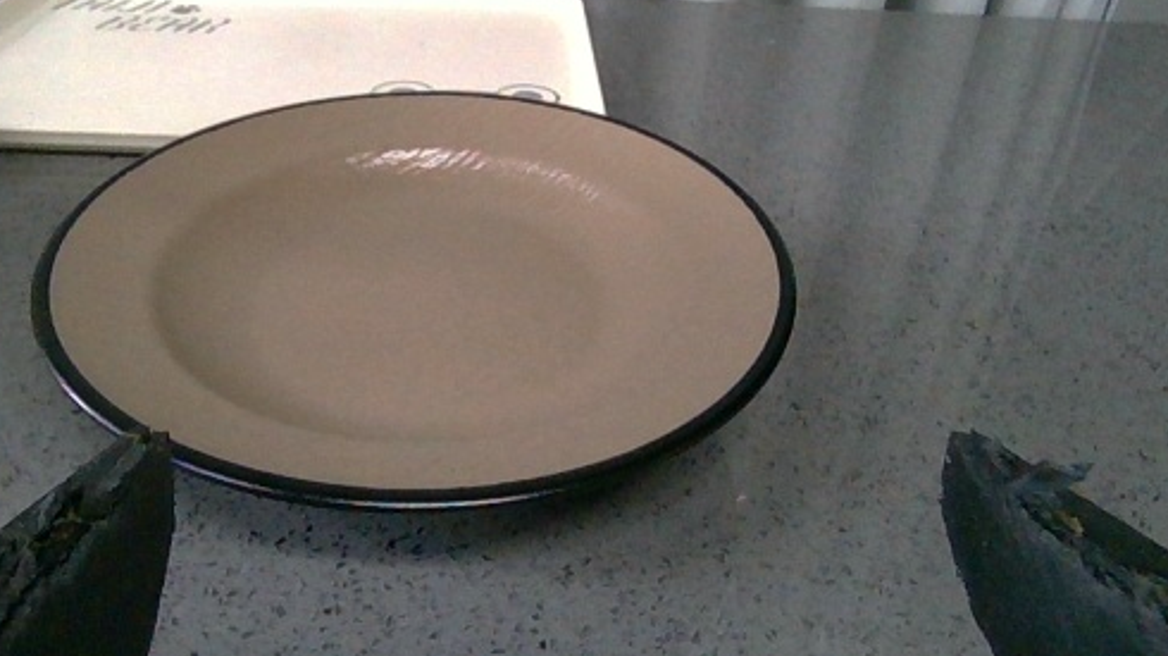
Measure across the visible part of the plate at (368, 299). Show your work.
Real span ≈ 21.3 cm
Opposite edges: (34, 300), (794, 300)
Span in the image = 794 - 34 = 760 px
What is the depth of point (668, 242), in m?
0.315
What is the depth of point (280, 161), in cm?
35.8
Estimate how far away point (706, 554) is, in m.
0.249
